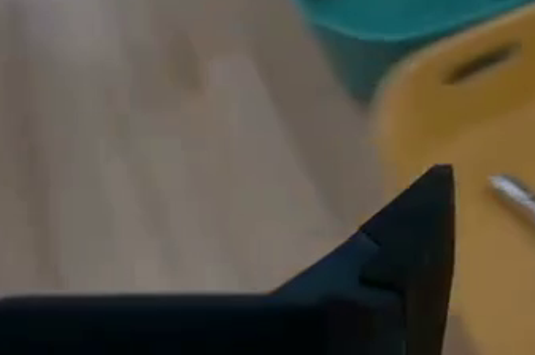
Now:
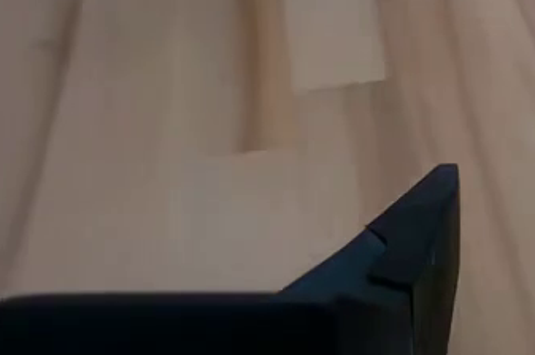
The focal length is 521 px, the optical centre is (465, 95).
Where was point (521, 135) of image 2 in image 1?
[93, 155]
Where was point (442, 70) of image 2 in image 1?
[3, 98]
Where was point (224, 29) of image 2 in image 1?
out of view
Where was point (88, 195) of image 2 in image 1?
out of view
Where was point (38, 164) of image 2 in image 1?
out of view
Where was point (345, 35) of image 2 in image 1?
out of view
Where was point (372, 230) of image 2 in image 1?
on the gripper
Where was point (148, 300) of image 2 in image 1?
on the gripper
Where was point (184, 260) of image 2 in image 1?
out of view
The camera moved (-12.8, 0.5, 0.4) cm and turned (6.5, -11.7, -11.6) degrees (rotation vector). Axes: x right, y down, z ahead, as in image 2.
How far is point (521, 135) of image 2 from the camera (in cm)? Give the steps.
Same point in image 1: (93, 155)
Lens distortion: small
With the camera's turn undone = (93, 155) rotated by (-6.5, 11.7, 11.6) degrees = (222, 147)
Disparity in x = 222 - 521 = -299 px
Pixels from centre = 222 - 465 = -243 px
Depth = (focal length · move right - pixels from centre · move ahead) / disparity = (521 · (-12.8) - (-243) · 0.4) / (-299) = (-6668.8 - (-97.2)) / (-299) = -6571.6 / (-299) = 22.0 cm
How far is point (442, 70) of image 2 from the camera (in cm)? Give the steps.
Same point in image 1: (3, 98)
Lens distortion: too large to triangulate
Depth ≈ 23.4 cm
